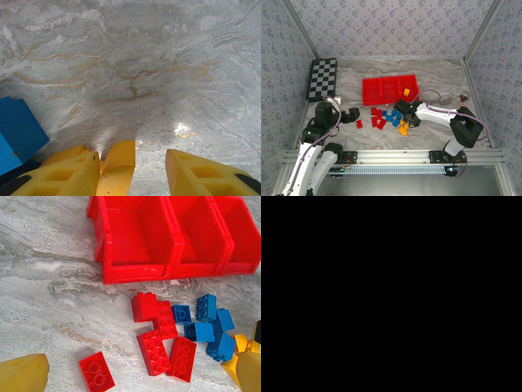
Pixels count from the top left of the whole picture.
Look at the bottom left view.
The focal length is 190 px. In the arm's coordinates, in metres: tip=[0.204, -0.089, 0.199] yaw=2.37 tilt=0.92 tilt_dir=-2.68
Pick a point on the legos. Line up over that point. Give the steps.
Legos: pixel (153, 353)
Going straight down, the gripper lands at: (87, 370)
Offset right in the picture ~ 0.094 m
Offset up in the picture ~ 0.023 m
Picture right, in the arm's axes = (cos(yaw), sin(yaw)) = (cos(2.37), sin(2.37)) = (-0.717, 0.697)
Picture up, in the arm's axes = (-sin(yaw), cos(yaw)) = (-0.697, -0.717)
Move = offset right * picture right + offset up * picture up = 0.094 * (-0.717, 0.697) + 0.023 * (-0.697, -0.717) = (-0.083, 0.049) m
Goal = tip + move = (0.204, -0.089) + (-0.083, 0.049) = (0.121, -0.040) m
Length of the move = sqrt((-0.083)**2 + 0.049**2) = 0.096 m
Lined up before moving (within 0.02 m)? 0.096 >= 0.02, so no
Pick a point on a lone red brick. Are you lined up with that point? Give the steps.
Lone red brick: pixel (97, 375)
Going straight down, the gripper lands at: (87, 370)
Offset right in the picture ~ 0.012 m
Offset up in the picture ~ -0.007 m
Picture right, in the arm's axes = (cos(yaw), sin(yaw)) = (cos(2.37), sin(2.37)) = (-0.717, 0.697)
Picture up, in the arm's axes = (-sin(yaw), cos(yaw)) = (-0.697, -0.717)
Move = offset right * picture right + offset up * picture up = 0.012 * (-0.717, 0.697) + (-0.007) * (-0.697, -0.717) = (-0.004, 0.013) m
Goal = tip + move = (0.204, -0.089) + (-0.004, 0.013) = (0.200, -0.076) m
Length of the move = sqrt((-0.004)**2 + 0.013**2) = 0.014 m
Lined up (within 0.02 m)? 0.014 < 0.02, so yes
